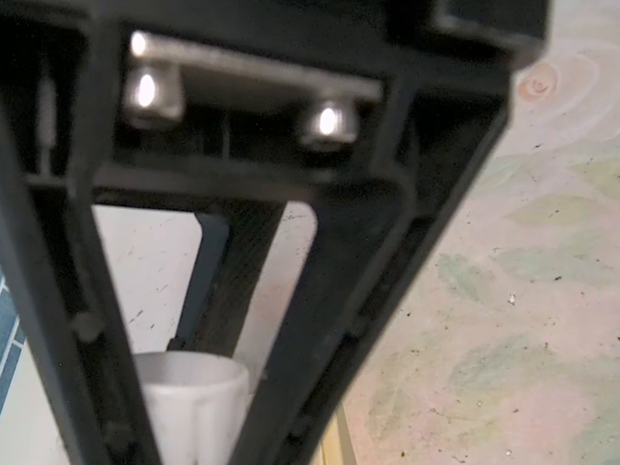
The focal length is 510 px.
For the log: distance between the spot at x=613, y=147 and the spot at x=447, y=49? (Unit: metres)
0.339 metres

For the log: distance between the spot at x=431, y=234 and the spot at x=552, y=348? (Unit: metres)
0.270 metres

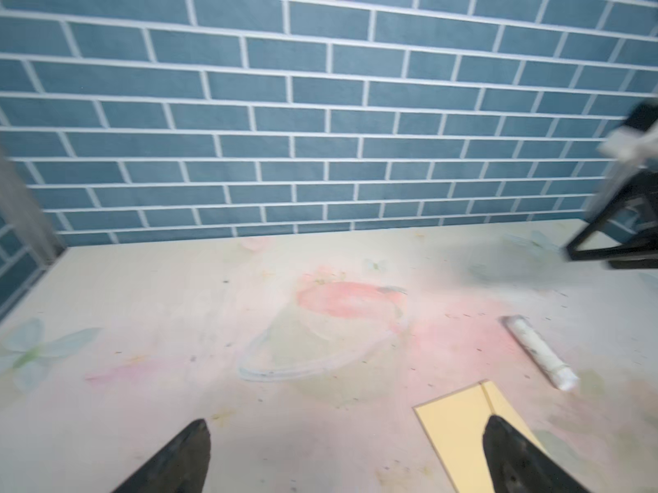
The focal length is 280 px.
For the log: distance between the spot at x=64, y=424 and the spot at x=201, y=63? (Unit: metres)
0.451 metres

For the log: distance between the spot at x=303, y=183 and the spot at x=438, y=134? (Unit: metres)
0.276 metres

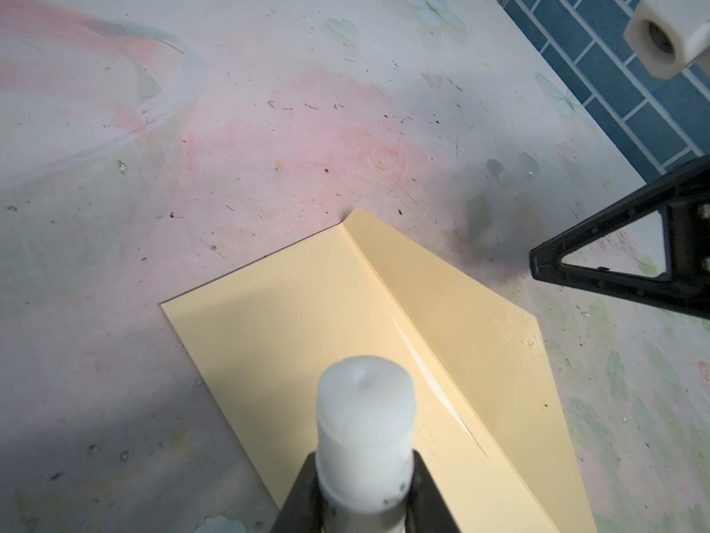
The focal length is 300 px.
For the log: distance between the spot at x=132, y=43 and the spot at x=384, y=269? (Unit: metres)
0.214 metres

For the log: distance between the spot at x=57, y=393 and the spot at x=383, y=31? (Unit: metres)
0.390 metres

